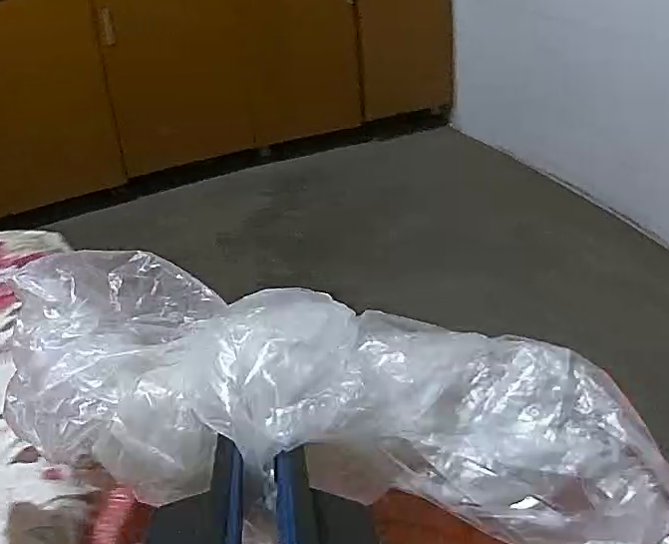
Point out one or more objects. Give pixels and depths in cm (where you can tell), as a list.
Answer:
- grey floor [560,266]: 140.3 cm
- crumpled clear plastic bag [361,386]

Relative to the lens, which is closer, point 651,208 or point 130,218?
point 651,208

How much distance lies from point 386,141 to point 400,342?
202.1 centimetres

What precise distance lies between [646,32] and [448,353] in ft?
4.979

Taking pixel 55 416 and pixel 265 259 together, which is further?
pixel 265 259

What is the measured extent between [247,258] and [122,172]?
1.802 feet

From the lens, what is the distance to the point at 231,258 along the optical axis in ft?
4.924

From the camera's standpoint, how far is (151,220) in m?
1.686

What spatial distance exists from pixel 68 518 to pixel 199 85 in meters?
1.622

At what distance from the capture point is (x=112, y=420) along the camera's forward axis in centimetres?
12.6

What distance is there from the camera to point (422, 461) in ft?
0.405

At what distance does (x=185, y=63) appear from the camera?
1.679m

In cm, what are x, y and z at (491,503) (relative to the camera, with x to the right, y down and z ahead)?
(3.4, 4.8, 12.1)

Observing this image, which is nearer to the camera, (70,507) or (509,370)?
(509,370)

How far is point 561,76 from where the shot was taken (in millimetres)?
1631

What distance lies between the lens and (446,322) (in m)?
1.241

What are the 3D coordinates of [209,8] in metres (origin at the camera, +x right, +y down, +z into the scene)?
(-0.341, -0.762, 1.634)

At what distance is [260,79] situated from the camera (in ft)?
5.926
